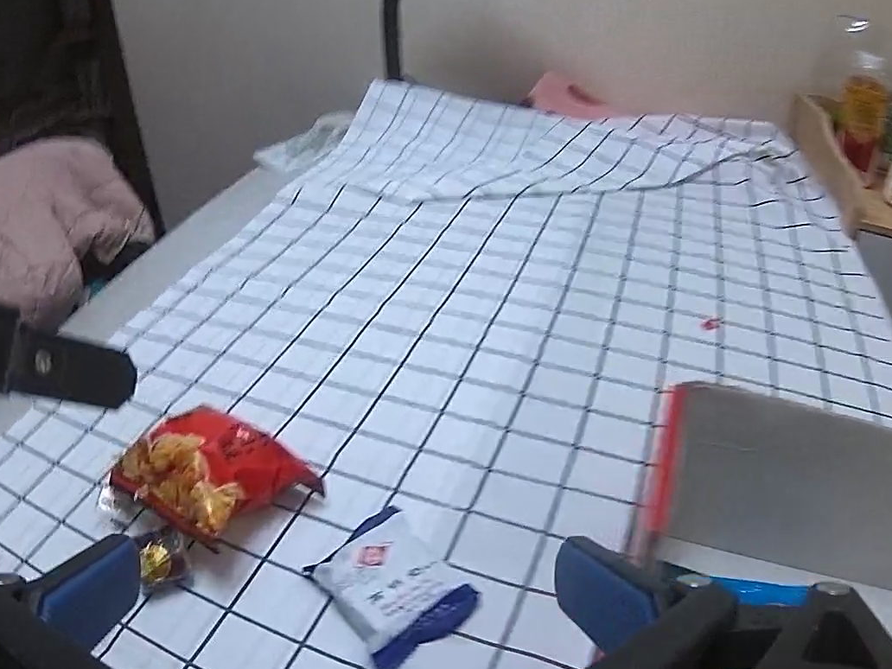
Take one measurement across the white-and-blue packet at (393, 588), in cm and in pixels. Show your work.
Physical size ≈ 5.7 cm
Opposite edges: (347, 623), (436, 556)
Size in pixels = √((436 - 347)² + (623 - 556)²) = 111 px
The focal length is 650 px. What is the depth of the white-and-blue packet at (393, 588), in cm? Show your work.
Depth = focal length × physical size / size in pixels = 650 × 5.7 / 111 = 33.4 cm
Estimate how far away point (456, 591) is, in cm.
31.5
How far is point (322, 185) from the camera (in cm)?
75.2
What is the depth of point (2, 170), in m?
1.002
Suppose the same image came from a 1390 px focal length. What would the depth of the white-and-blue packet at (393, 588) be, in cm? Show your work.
Depth = focal length × physical size / size in pixels = 1390 × 5.7 / 111 = 71.4 cm
